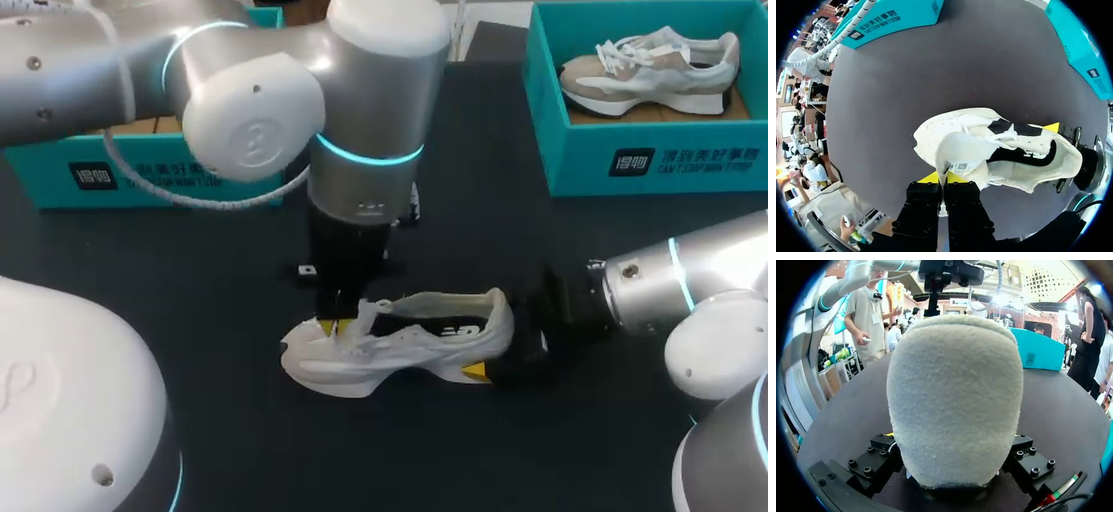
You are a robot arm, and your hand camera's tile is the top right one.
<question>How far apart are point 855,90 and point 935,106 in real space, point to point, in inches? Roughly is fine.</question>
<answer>11 inches</answer>
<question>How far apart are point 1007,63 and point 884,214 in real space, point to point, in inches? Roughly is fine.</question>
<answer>24 inches</answer>
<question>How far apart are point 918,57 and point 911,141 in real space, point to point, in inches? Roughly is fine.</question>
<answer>7 inches</answer>
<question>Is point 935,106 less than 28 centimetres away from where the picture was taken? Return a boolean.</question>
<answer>true</answer>
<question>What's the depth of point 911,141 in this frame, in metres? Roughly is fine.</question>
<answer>0.23 metres</answer>
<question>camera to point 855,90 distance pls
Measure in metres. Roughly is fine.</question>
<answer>0.26 metres</answer>
